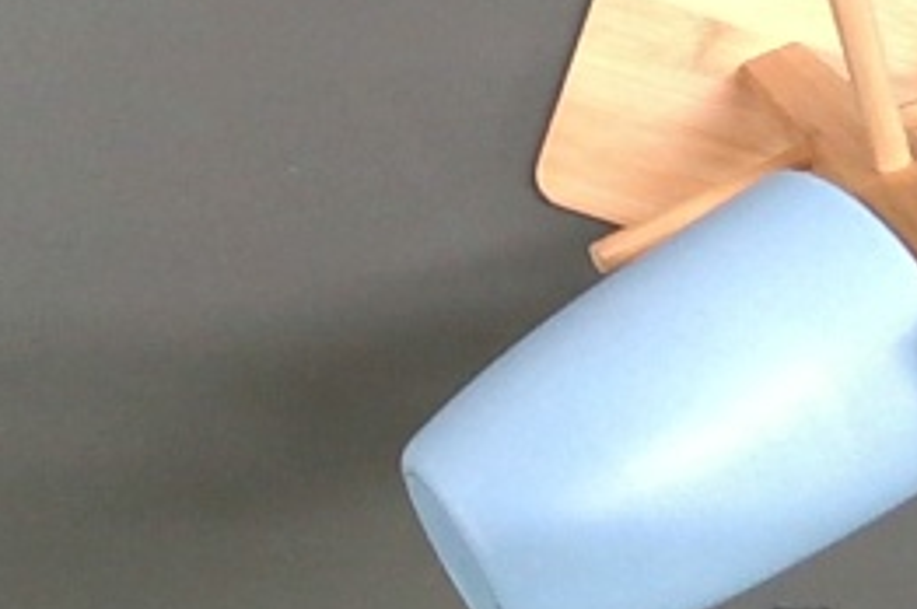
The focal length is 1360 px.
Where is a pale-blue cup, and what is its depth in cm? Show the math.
Position in the image: (761, 386)
Endpoints: (602, 286), (778, 568)
Apparent span = sqrt((778 - 602)^2 + (568 - 286)^2) = 332 px
True span: about 7.7 cm
Distance = focal length * true span / apparent span = 1360 * 7.7 / 332 = 31.5 cm
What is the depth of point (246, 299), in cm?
61.5
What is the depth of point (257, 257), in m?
0.61
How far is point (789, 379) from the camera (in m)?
0.30
